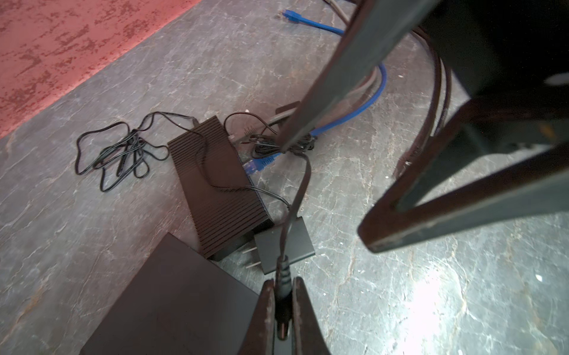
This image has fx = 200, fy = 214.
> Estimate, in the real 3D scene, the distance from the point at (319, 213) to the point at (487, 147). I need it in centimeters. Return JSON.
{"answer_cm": 15}
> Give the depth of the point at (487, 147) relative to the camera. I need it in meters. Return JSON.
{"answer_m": 0.08}
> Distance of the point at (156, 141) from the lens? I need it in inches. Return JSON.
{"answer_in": 11}
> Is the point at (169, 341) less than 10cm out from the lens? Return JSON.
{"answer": false}
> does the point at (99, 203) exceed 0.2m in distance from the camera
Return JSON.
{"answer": true}
